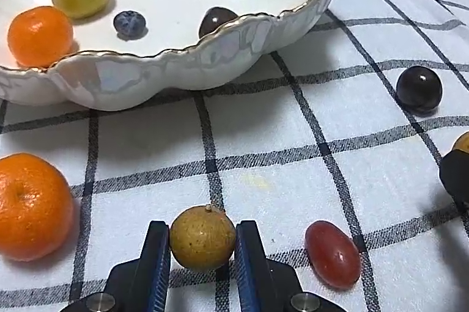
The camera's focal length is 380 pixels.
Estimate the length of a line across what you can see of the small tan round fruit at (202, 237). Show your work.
Actual size ~ 2.1 cm
Endpoints: (195, 206), (211, 270)
Size in the image = sqrt((211 - 195)**2 + (270 - 206)**2) = 66 px
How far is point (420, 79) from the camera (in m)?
0.181
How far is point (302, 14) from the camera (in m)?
0.172
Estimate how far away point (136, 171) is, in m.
0.183
